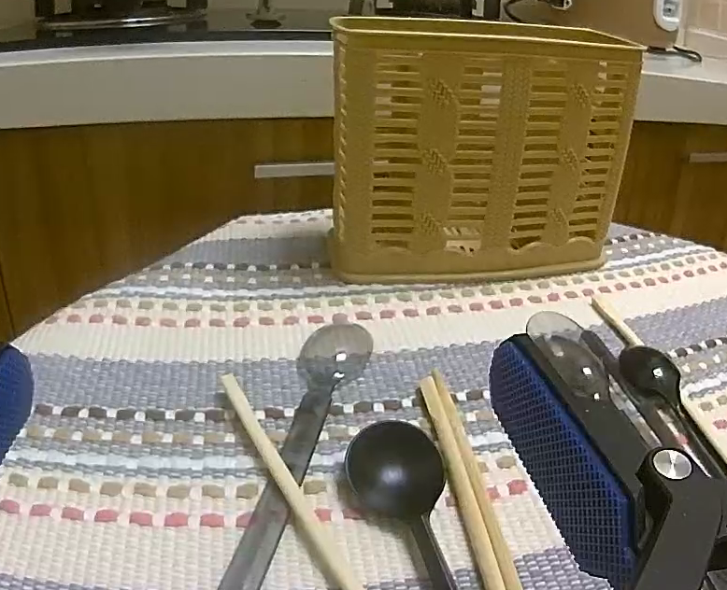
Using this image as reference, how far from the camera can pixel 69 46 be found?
41.2 centimetres

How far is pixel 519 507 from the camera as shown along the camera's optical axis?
0.673 ft

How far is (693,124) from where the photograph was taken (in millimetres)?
568

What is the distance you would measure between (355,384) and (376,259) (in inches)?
3.59

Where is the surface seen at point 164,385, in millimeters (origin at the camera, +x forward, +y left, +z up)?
(248, 88, -43)

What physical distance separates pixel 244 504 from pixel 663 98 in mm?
550

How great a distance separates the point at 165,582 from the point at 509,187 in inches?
10.15

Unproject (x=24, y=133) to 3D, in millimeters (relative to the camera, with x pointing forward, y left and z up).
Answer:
(372, 258, 117)

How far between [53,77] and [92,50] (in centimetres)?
5.2

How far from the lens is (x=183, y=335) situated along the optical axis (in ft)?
0.92

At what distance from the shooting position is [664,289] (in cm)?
33.9

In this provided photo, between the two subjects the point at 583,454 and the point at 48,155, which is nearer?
the point at 583,454

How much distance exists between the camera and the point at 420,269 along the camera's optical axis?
0.34 metres

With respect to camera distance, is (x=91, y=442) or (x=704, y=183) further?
(x=704, y=183)

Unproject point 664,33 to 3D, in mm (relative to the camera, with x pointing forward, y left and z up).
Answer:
(746, -493, 375)

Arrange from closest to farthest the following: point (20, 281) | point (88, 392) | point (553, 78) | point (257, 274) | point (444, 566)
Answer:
point (444, 566) < point (88, 392) < point (553, 78) < point (257, 274) < point (20, 281)

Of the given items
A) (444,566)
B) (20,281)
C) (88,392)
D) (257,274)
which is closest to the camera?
(444,566)

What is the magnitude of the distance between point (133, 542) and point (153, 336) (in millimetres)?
122

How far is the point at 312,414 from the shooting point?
0.24 meters

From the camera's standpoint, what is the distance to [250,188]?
17.75 inches

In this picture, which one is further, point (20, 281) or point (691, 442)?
point (20, 281)

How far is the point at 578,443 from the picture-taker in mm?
84

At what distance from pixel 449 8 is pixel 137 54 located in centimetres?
45.3
